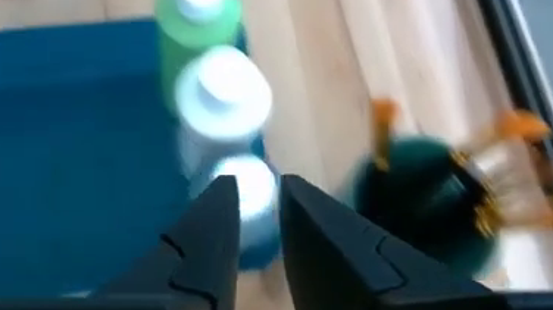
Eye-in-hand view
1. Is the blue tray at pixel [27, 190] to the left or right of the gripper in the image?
left
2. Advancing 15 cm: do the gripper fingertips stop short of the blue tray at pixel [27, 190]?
yes
